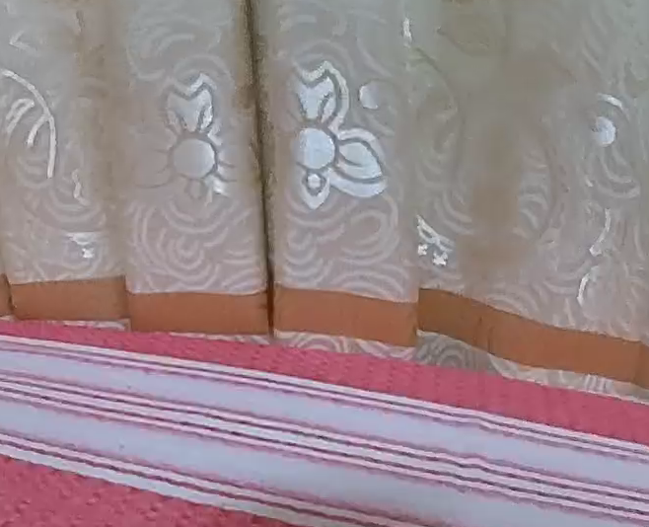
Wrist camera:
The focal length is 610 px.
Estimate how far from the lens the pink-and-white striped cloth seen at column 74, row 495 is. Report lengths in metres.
Roughly 0.228 m from the viewpoint.
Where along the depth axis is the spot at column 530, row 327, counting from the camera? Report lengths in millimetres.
It's 367 mm away.
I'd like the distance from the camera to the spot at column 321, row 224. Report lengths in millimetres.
Roughly 346 mm from the viewpoint.
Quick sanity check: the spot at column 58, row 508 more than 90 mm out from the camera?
yes
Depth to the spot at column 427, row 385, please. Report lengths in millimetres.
347 mm or so.
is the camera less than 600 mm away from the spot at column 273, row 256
yes
